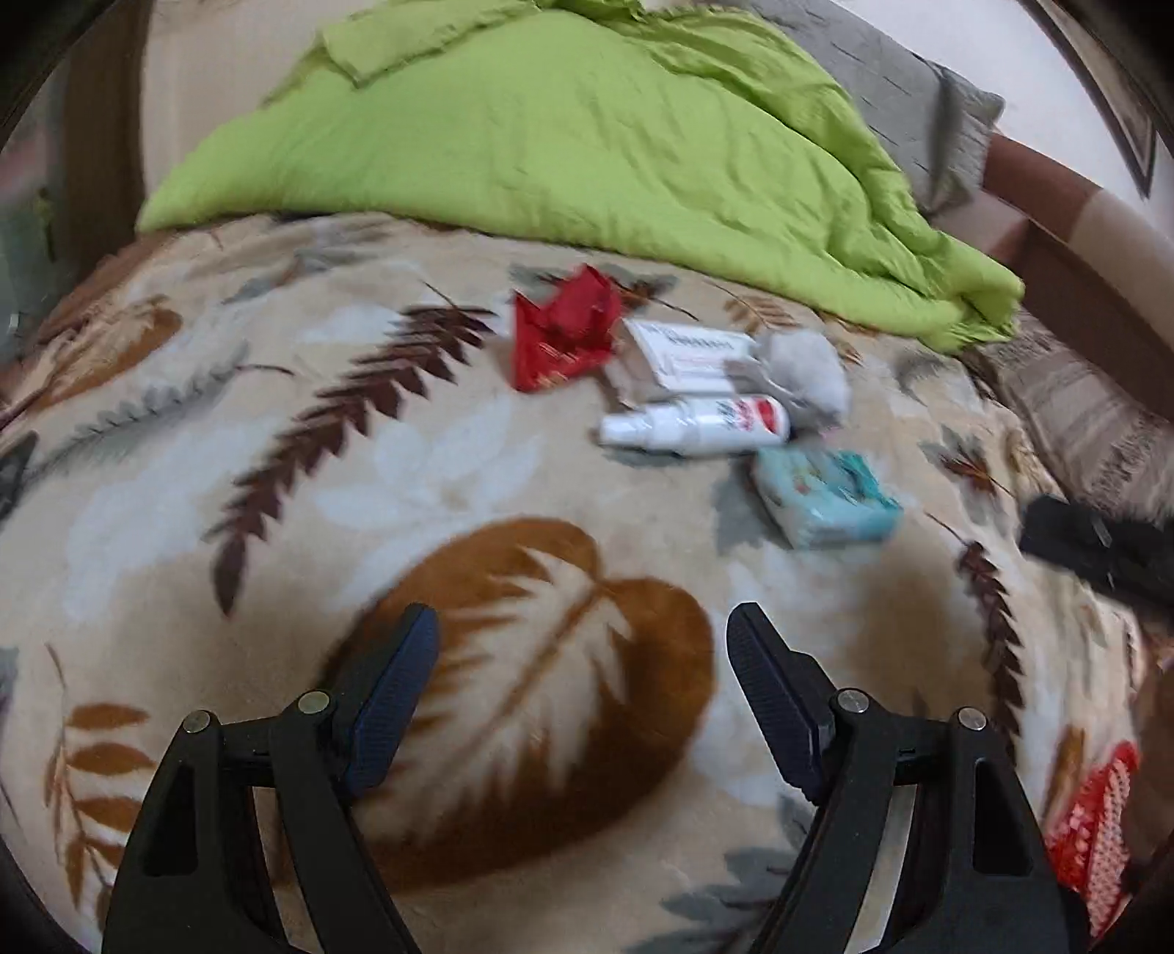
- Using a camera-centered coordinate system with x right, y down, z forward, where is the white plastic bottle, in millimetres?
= (79, -33, 212)
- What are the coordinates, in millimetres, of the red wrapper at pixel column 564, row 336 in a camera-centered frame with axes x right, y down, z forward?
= (-11, -85, 241)
